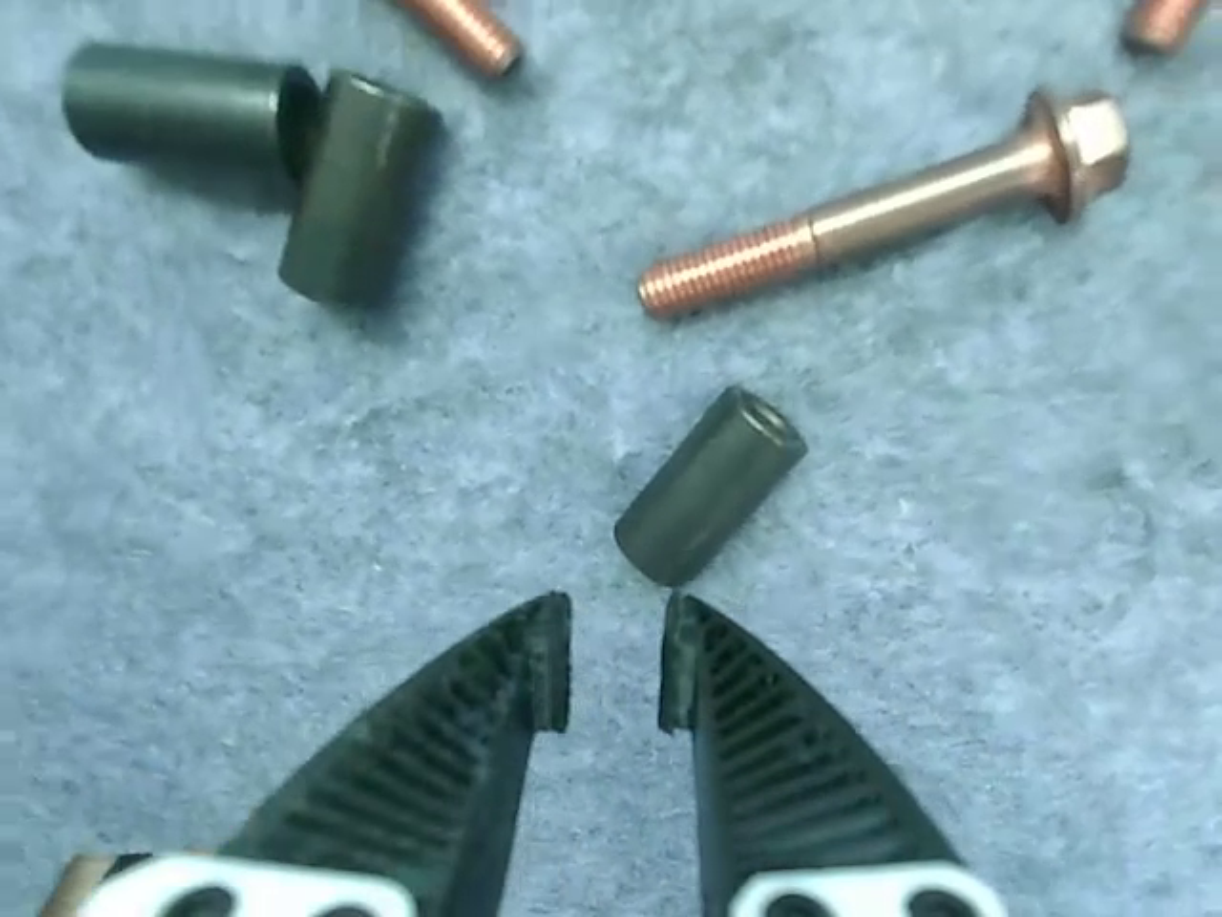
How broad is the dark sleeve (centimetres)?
1.7
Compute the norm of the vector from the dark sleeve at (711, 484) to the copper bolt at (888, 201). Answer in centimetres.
5.3
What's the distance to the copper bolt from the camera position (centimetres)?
13.4
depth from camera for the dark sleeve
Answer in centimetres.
14.6
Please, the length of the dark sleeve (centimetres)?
3.8
